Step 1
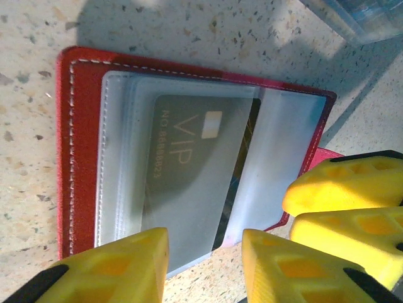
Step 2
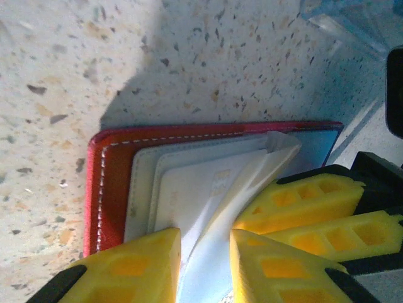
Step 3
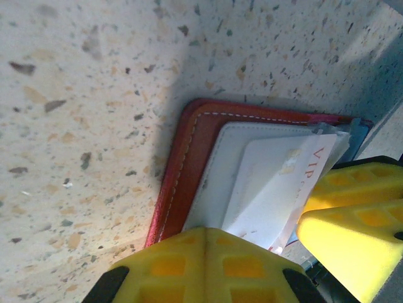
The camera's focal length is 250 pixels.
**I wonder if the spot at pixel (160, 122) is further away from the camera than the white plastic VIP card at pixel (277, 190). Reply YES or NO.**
NO

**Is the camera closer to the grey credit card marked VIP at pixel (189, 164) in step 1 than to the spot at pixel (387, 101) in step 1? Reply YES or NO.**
YES

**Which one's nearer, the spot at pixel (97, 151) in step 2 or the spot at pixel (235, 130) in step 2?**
For the spot at pixel (97, 151) in step 2 versus the spot at pixel (235, 130) in step 2, closer to the camera is the spot at pixel (97, 151) in step 2.

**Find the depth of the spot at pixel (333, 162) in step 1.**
The camera's distance to the spot at pixel (333, 162) in step 1 comes out to 13.9 cm.

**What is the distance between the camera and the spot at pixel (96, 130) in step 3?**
The z-distance from the camera to the spot at pixel (96, 130) in step 3 is 5.2 cm.

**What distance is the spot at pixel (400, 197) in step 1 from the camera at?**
The camera's distance to the spot at pixel (400, 197) in step 1 comes out to 12.0 cm.

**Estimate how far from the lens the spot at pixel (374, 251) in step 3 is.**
The z-distance from the camera to the spot at pixel (374, 251) in step 3 is 9.7 cm.

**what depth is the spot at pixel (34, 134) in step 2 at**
The depth at the spot at pixel (34, 134) in step 2 is 5.5 cm.

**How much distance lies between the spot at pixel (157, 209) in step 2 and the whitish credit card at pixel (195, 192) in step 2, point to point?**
The estimated distance from the whitish credit card at pixel (195, 192) in step 2 to the spot at pixel (157, 209) in step 2 is 1.6 cm.

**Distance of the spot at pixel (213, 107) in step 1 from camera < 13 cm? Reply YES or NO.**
YES

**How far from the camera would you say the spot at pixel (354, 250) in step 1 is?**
The camera's distance to the spot at pixel (354, 250) in step 1 comes out to 8.7 cm.

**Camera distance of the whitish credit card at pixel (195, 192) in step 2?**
The whitish credit card at pixel (195, 192) in step 2 is at a depth of 9.0 cm.

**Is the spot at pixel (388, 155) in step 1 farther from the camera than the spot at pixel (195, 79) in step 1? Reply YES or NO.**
YES

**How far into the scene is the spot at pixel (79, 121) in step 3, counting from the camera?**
Relative to the camera, the spot at pixel (79, 121) in step 3 sits at a depth of 4.9 cm.

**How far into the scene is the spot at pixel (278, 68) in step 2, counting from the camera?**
The z-distance from the camera to the spot at pixel (278, 68) in step 2 is 9.8 cm.

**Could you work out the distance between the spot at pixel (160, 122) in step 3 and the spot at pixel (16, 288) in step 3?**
Going straight from the spot at pixel (160, 122) in step 3 to the spot at pixel (16, 288) in step 3 covers 5.5 cm.

